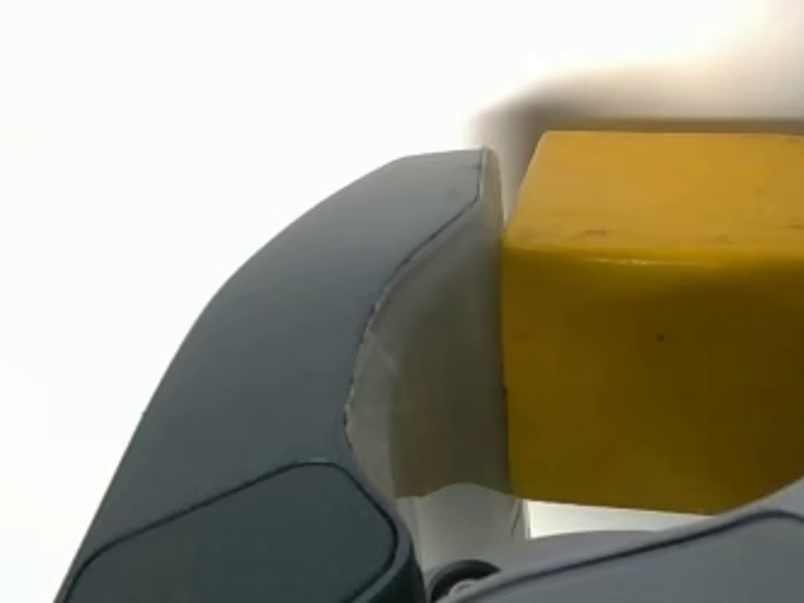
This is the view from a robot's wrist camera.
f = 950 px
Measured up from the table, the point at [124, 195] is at 0.00 meters.
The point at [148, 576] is 0.11 meters above the table.
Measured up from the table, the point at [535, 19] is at 0.00 meters.
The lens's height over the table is 0.15 meters.
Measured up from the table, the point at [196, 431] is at 0.09 meters.
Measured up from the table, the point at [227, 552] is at 0.10 meters.
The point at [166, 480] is 0.10 meters above the table.
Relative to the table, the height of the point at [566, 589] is 0.11 meters.
